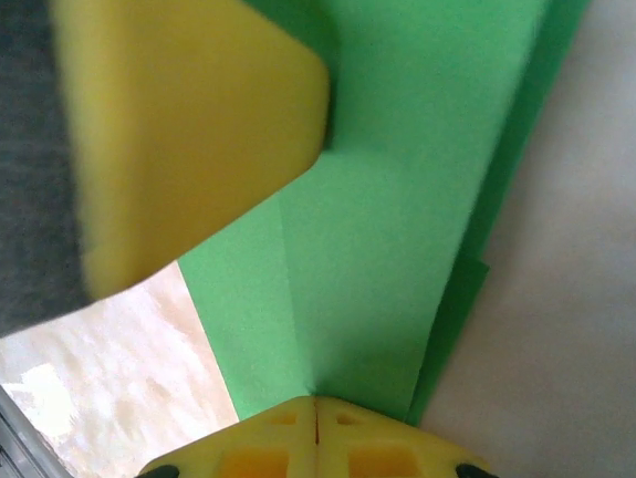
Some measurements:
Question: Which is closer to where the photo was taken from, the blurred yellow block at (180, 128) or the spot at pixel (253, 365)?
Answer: The blurred yellow block at (180, 128)

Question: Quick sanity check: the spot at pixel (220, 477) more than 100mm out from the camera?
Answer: No

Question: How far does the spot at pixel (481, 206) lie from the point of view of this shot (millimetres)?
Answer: ~64mm

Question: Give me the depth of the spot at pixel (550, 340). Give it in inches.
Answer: ~2.5in

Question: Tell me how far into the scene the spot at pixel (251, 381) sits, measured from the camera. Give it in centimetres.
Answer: ~10.1cm

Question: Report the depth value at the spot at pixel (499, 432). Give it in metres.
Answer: ~0.070m

